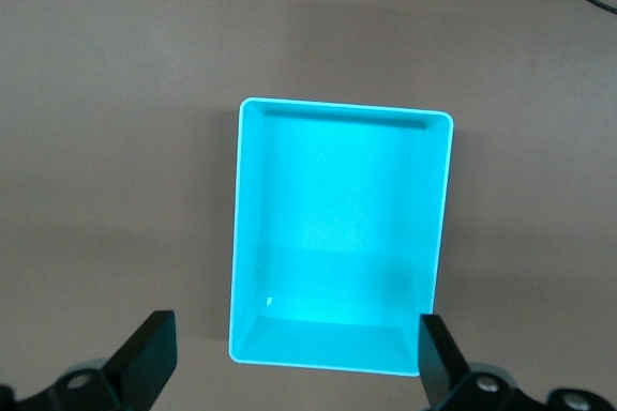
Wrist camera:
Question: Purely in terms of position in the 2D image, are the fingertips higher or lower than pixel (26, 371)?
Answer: In the 2D image, the fingertips appear higher than pixel (26, 371).

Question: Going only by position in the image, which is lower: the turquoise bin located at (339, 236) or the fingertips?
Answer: The fingertips are lower in the image.

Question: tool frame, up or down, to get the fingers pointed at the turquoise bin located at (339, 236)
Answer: Go down.

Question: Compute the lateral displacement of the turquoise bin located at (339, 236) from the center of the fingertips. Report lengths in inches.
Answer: 1.2 in right or so.

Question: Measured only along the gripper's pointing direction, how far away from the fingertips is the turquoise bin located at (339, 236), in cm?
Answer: I'd say 41.7 cm.

